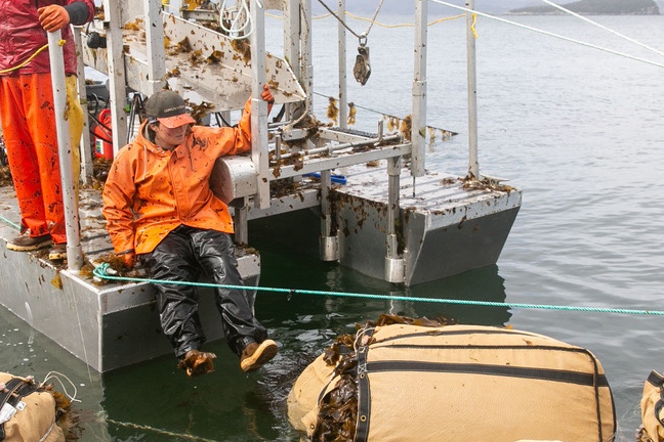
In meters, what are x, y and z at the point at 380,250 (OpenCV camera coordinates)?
(0.50, 0.30, 8.67)

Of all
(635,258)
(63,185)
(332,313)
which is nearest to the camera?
(63,185)

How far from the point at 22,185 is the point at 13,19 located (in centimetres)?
137

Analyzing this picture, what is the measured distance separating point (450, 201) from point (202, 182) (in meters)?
3.10

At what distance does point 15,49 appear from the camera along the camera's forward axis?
253 inches

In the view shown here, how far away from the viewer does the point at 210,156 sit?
653 centimetres

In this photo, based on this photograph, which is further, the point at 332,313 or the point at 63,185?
the point at 332,313

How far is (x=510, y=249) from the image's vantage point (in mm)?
10575

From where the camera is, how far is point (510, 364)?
499cm

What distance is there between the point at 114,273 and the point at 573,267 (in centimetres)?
575

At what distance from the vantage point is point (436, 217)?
8.24 meters

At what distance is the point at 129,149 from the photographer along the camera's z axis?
247 inches

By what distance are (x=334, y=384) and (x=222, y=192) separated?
2264 mm

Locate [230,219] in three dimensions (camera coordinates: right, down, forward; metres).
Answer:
(-0.82, -0.01, 6.69)

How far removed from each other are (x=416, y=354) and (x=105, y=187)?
2805mm

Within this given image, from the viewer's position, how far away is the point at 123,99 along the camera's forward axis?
23.5 feet

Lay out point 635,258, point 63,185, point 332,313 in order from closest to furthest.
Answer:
point 63,185 < point 332,313 < point 635,258

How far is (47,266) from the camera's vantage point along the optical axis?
21.8 ft

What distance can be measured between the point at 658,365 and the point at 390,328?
2.98 m

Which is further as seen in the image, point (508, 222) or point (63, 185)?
point (508, 222)

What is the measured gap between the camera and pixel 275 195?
8.61 meters

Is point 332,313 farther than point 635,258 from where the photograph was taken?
No

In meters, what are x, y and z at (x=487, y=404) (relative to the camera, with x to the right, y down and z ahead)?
(0.91, 1.08, 4.90)
